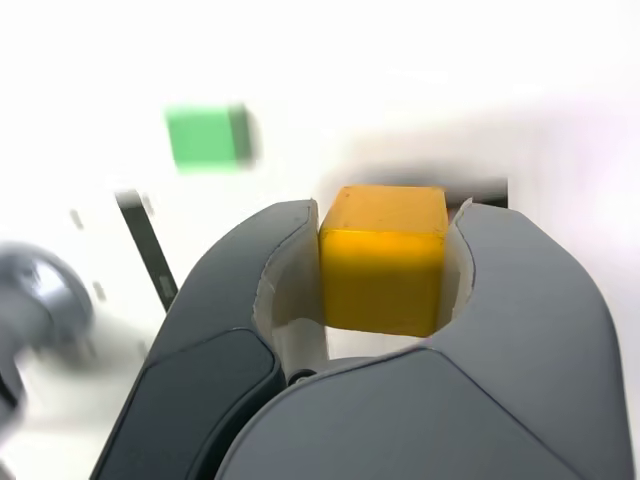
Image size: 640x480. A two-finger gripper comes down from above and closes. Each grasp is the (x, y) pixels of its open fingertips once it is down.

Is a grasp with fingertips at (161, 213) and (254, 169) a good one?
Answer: No

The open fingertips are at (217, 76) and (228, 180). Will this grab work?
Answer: Yes

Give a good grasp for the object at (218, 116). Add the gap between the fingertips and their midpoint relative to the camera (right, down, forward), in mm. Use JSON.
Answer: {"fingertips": [[220, 170], [225, 87]], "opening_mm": 56, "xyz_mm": [-63, -74, 263]}

